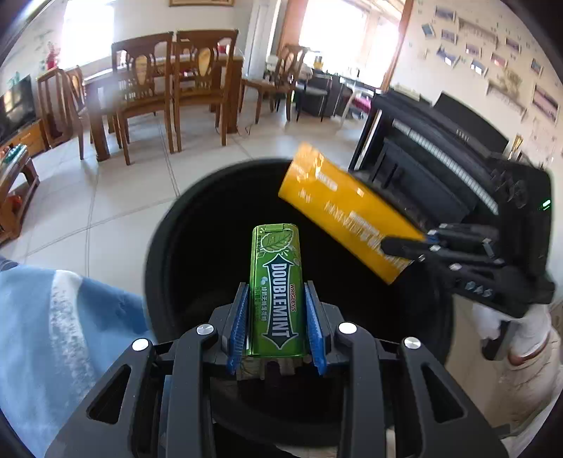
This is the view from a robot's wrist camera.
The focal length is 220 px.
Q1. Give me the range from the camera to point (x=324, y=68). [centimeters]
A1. 249.2 cm

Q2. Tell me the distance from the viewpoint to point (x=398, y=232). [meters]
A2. 0.170 m

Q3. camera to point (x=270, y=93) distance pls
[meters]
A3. 2.486 m

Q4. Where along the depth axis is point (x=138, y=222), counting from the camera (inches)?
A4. 41.9 in

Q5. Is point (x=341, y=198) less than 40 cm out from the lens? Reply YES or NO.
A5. YES

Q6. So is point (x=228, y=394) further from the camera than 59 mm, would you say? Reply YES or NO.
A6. YES

